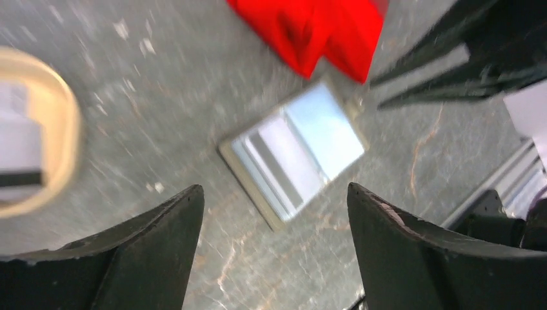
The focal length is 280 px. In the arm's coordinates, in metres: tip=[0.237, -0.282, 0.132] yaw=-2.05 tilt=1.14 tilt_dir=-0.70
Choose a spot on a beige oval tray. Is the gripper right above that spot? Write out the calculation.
Beige oval tray: at (53, 110)
Going straight down, the gripper lands at: (216, 200)
Gap right in the image ≈ -0.129 m
Gap up in the image ≈ 0.066 m
Image right, in the arm's axes = (cos(yaw), sin(yaw)) = (cos(-2.05), sin(-2.05)) = (-0.461, -0.887)
Image up, in the arm's axes = (-sin(yaw), cos(yaw)) = (0.887, -0.461)
Move = gap right × image right + gap up × image up = -0.129 × (-0.461, -0.887) + 0.066 × (0.887, -0.461) = (0.118, 0.084) m
Target = tip + move = (0.237, -0.282) + (0.118, 0.084) = (0.355, -0.198) m
Distance to move = √(0.118² + 0.084²) = 0.145 m
Lined up (within 0.02 m)? 0.145 ≥ 0.02, so no
